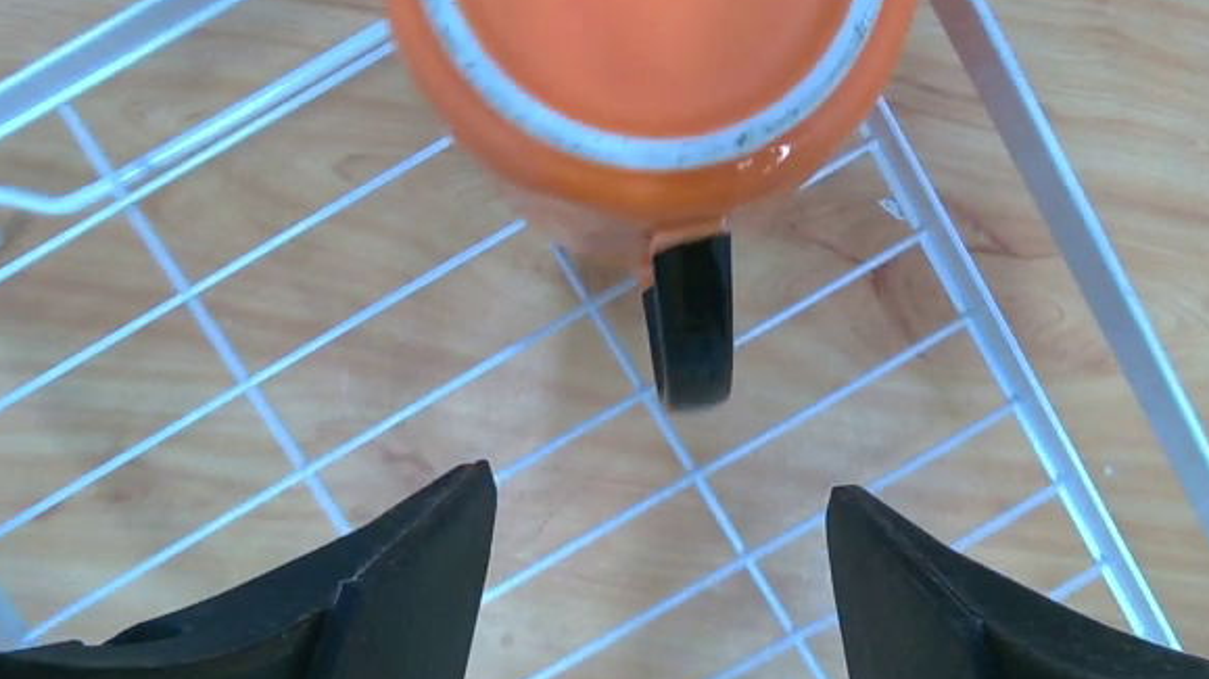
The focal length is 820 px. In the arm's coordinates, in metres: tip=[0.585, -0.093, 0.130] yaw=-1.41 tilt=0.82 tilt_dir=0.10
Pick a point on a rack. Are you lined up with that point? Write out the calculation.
Rack: at (1068, 239)
Spot straight below the gripper: (642, 432)
Error right in the picture ~ 0.079 m
Error up in the picture ~ 0.049 m
Picture right, in the arm's axes = (cos(yaw), sin(yaw)) = (cos(-1.41), sin(-1.41)) = (0.160, -0.987)
Picture up, in the arm's axes = (-sin(yaw), cos(yaw)) = (0.987, 0.160)
Move = error right * picture right + error up * picture up = 0.079 * (0.160, -0.987) + 0.049 * (0.987, 0.160) = (0.061, -0.070) m
New position = tip + move = (0.585, -0.093) + (0.061, -0.070) = (0.646, -0.163) m
Length of the move = sqrt(0.061**2 + (-0.070)**2) = 0.093 m
Lined up (within 0.02 m)? 0.093 >= 0.02, so no
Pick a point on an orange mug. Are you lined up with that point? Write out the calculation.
Orange mug: at (639, 30)
Spot straight below the gripper: (642, 432)
Error right in the picture ~ -0.005 m
Error up in the picture ~ 0.072 m
Picture right, in the arm's axes = (cos(yaw), sin(yaw)) = (cos(-1.41), sin(-1.41)) = (0.160, -0.987)
Picture up, in the arm's axes = (-sin(yaw), cos(yaw)) = (0.987, 0.160)
Move = error right * picture right + error up * picture up = -0.005 * (0.160, -0.987) + 0.072 * (0.987, 0.160) = (0.070, 0.016) m
New position = tip + move = (0.585, -0.093) + (0.070, 0.016) = (0.655, -0.077) m
Length of the move = sqrt(0.070**2 + 0.016**2) = 0.072 m
Lined up (within 0.02 m)? 0.072 >= 0.02, so no
